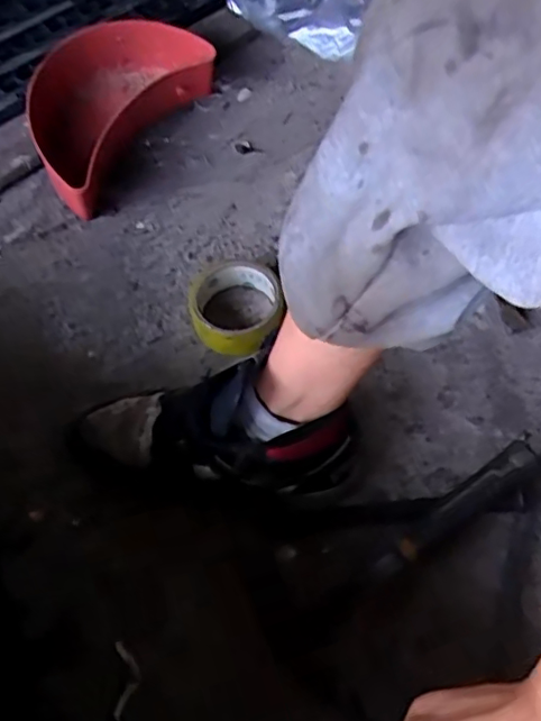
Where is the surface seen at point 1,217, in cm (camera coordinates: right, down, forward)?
(-31.0, -16.5, 76.1)

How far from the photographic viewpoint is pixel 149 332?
70.0 centimetres

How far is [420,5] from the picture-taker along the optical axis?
0.964 ft

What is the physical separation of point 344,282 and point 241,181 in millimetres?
461

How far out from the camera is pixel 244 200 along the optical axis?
2.565 ft

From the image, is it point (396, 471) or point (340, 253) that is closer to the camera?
point (340, 253)

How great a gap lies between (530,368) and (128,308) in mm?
433

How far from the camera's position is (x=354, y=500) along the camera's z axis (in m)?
0.606

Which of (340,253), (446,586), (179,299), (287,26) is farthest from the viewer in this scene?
(287,26)

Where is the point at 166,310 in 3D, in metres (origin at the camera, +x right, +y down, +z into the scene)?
(-0.113, -0.054, 0.713)

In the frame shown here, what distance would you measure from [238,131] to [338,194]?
0.500 meters

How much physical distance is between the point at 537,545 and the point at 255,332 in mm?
336

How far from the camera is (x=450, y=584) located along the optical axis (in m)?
0.575

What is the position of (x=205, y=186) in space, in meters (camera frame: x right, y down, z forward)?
(-0.078, -0.210, 0.794)

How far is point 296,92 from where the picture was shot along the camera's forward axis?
2.782 ft

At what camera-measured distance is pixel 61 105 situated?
2.516 ft

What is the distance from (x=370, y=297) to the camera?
37.5 centimetres

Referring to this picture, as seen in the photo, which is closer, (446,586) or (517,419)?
(446,586)

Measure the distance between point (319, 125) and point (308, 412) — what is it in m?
0.476

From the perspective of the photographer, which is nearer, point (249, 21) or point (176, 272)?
point (176, 272)

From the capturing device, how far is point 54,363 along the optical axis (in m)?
0.676

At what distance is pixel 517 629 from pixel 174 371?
1.335 feet

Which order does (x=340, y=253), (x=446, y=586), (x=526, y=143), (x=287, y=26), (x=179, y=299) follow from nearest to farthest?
1. (x=526, y=143)
2. (x=340, y=253)
3. (x=446, y=586)
4. (x=179, y=299)
5. (x=287, y=26)
